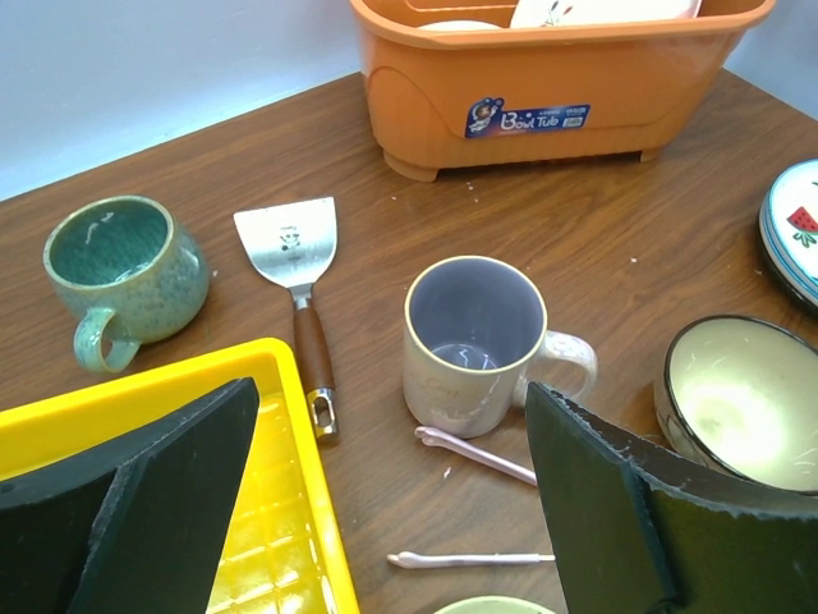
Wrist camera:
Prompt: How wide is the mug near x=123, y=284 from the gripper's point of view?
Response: approximately 9.9 cm

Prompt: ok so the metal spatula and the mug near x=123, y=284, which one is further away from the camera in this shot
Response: the metal spatula

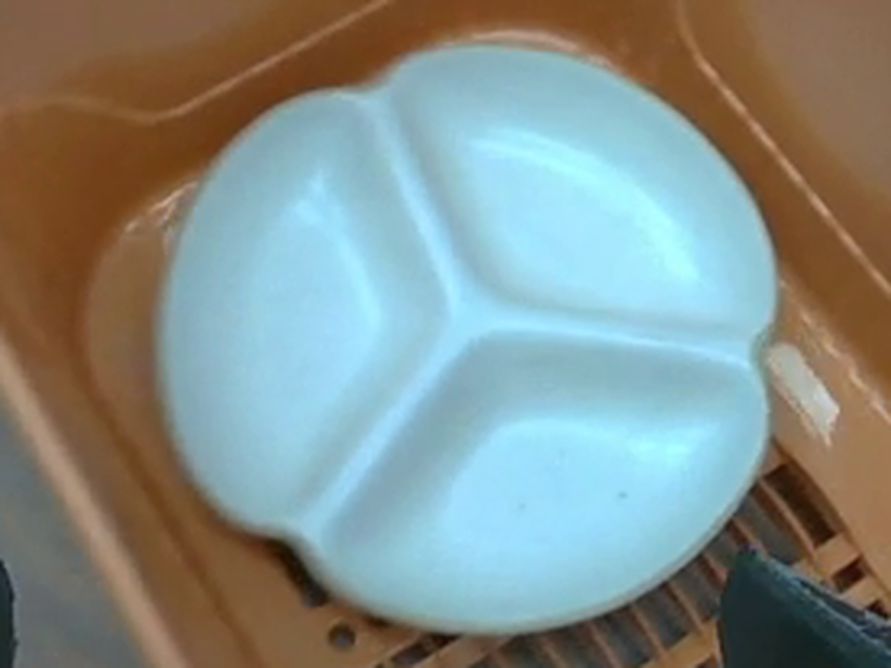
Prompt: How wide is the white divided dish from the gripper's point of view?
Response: approximately 20.3 cm

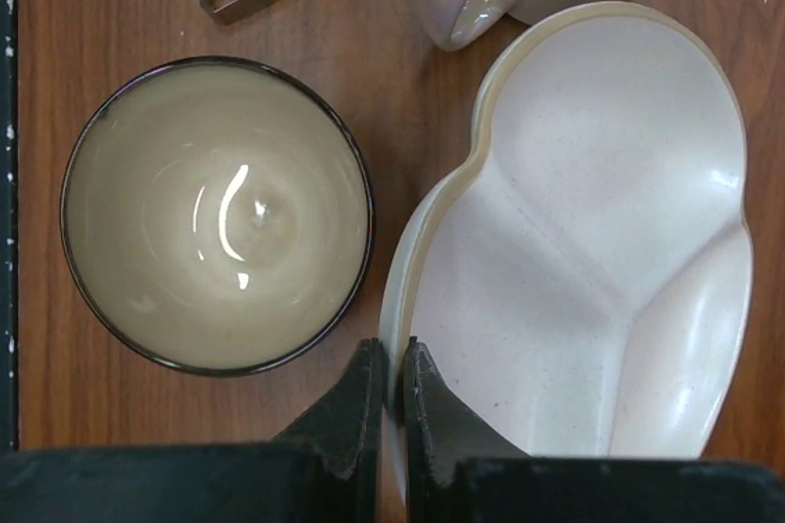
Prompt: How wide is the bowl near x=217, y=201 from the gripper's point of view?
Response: approximately 12.7 cm

